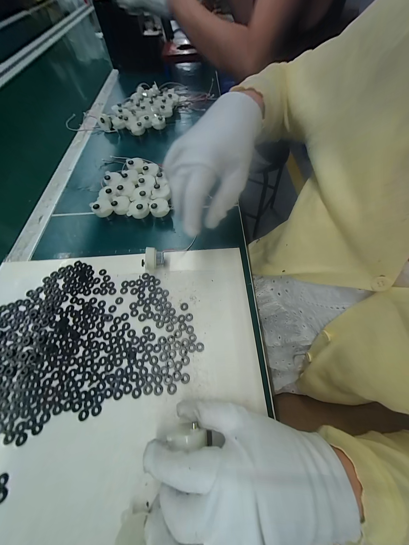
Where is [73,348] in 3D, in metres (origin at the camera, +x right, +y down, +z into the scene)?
(-0.164, 0.095, 0.218)

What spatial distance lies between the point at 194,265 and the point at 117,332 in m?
0.14

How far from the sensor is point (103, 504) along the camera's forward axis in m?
0.16

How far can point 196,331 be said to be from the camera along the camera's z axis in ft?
0.73

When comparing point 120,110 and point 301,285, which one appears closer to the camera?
point 301,285

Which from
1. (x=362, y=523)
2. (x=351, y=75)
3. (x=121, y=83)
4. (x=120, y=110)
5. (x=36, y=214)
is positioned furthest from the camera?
(x=121, y=83)

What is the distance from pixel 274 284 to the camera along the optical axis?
10.25 inches

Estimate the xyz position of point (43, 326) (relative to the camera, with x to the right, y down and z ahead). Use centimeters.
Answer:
(-21.3, 7.1, 23.1)

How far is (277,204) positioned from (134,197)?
1208mm

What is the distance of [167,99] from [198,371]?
0.62 meters

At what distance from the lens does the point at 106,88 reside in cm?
55.2

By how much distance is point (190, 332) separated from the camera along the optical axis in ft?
0.73

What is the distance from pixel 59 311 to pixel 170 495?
236 mm

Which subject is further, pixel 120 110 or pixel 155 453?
pixel 120 110

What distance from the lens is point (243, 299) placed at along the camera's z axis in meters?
0.24

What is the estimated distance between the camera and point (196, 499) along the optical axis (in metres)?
0.13

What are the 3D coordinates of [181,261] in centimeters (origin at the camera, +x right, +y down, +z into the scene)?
(-3.6, -1.8, 27.1)

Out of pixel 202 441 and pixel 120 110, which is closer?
pixel 202 441

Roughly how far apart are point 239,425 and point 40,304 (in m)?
0.29

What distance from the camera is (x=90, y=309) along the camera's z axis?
0.788 ft

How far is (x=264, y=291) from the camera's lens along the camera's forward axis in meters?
0.27

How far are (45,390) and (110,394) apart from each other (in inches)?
2.99

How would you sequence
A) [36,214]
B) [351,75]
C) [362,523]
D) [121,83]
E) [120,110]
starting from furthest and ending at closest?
[121,83]
[120,110]
[36,214]
[351,75]
[362,523]
